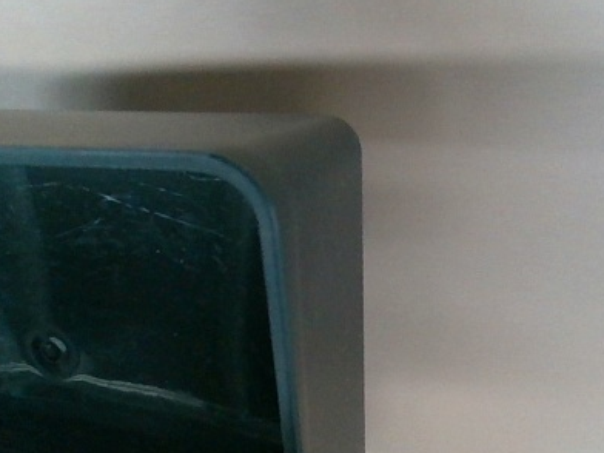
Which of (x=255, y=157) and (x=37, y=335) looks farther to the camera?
(x=37, y=335)

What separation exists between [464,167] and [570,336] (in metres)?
0.115

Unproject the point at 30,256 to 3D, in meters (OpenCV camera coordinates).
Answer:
(-0.124, 0.014, 0.281)

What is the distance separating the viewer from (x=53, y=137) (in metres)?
0.152

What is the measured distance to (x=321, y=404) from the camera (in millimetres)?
155

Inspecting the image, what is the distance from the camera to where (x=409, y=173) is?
31.7cm

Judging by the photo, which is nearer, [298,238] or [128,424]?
[298,238]

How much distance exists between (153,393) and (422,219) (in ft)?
0.545

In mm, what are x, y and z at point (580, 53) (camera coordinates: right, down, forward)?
(126, -78, 266)

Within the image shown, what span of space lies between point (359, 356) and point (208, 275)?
8.1cm

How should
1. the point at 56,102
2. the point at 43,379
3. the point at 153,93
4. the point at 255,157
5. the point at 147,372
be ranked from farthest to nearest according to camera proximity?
the point at 56,102, the point at 153,93, the point at 43,379, the point at 147,372, the point at 255,157

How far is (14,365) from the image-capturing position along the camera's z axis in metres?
0.311

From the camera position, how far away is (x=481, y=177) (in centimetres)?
30.4

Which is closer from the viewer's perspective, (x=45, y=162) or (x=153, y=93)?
(x=45, y=162)

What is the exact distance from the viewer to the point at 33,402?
31.3 centimetres

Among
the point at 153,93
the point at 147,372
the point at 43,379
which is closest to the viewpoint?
the point at 147,372

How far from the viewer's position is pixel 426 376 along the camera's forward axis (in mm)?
365

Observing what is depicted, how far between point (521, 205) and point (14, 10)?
30.8 cm

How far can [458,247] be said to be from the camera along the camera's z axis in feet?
1.062

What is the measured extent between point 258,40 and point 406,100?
83mm

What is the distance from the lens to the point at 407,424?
1.264 feet

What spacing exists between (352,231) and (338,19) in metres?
0.149

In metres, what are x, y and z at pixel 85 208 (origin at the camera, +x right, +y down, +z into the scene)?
(-0.091, -0.007, 0.259)
